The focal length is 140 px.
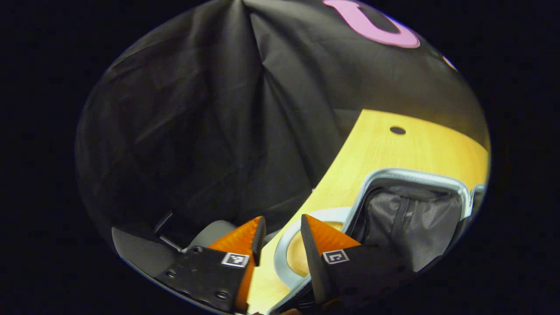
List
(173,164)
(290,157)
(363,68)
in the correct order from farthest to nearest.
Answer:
1. (290,157)
2. (173,164)
3. (363,68)

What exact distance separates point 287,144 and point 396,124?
1.625 feet

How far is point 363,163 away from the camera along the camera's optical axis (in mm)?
271

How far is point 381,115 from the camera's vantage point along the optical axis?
0.401m

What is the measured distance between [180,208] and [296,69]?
86.4cm

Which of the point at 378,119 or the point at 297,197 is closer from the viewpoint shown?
the point at 378,119

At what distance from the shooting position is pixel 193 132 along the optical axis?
446mm

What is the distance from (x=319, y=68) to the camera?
16.87 inches

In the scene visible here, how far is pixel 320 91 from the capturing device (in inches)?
20.12

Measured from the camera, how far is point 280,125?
0.631 meters

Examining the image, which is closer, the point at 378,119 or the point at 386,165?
the point at 386,165

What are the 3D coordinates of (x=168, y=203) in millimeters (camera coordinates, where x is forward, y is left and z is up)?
(448, 491, -216)

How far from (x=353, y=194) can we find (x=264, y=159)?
51.4 cm

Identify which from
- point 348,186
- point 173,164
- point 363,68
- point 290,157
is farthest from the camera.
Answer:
point 290,157

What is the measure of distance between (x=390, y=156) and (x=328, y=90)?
15.82 inches

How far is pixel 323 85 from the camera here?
0.484 m

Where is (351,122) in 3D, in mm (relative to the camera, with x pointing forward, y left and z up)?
(540, -319, 188)

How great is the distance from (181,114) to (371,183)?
57.0 cm

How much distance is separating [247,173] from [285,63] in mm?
603

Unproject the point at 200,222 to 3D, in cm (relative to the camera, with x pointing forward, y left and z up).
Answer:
(58.6, 41.8, -37.6)

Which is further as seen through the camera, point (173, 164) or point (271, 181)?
point (271, 181)

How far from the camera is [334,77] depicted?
0.429 m

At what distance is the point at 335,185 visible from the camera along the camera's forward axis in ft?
0.822
